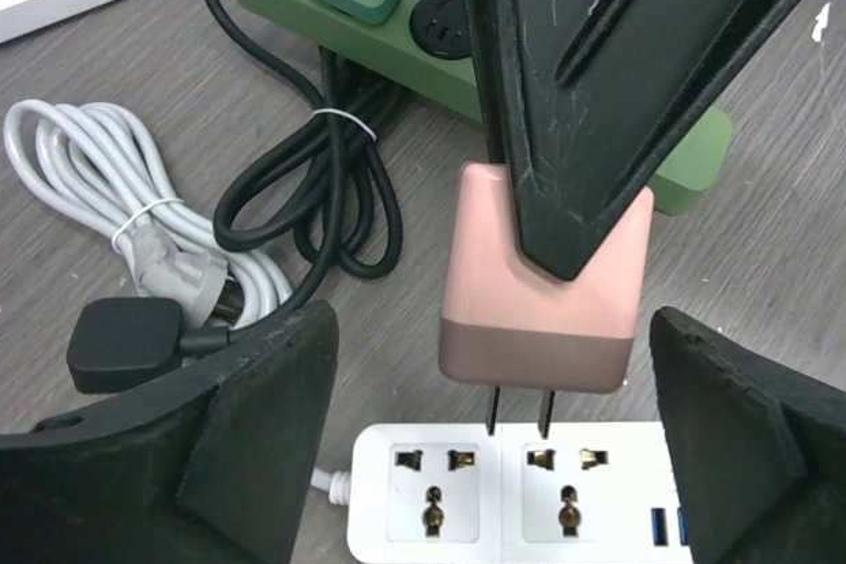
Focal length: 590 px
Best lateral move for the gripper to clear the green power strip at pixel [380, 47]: right.
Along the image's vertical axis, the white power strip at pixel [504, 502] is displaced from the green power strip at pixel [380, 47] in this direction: down.
